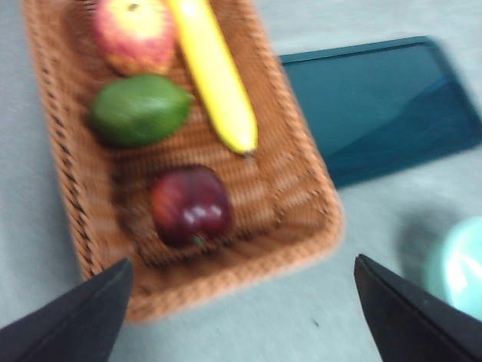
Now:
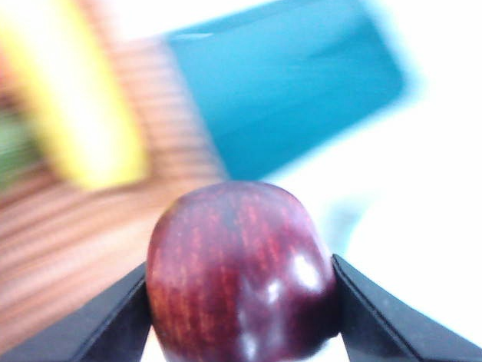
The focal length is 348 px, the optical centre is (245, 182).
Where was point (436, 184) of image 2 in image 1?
out of view
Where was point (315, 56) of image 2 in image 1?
[416, 97]
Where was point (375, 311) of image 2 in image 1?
on the gripper
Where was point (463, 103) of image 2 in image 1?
out of view
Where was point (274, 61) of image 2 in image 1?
[382, 93]
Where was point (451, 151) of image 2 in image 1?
out of view
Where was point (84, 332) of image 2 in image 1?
on the gripper
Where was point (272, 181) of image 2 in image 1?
[369, 187]
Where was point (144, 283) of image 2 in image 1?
on the gripper
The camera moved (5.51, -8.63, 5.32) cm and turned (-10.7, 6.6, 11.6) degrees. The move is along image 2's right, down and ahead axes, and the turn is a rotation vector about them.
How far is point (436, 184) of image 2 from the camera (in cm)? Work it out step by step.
Match in image 1: out of view, so can't triangulate
Depth ≈ 38.1 cm
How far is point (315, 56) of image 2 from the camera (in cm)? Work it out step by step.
Match in image 1: (416, 97)
Lens distortion: small
With the camera's turn undone = (416, 97) rotated by (10.7, -6.6, -11.6) degrees = (352, 0)
Parallax in y = 0 − 56 = -56 px
Pixels from centre = 0 − 182 = -182 px
Depth = (focal length × move down − pixels from centre × move ahead) ÷ parallax = (348 × (-8.63) − (-182) × 5.32) ÷ (-56) = (-3003.24 − (-968.24)) ÷ (-56) = -2035 ÷ (-56) = 36.3 cm
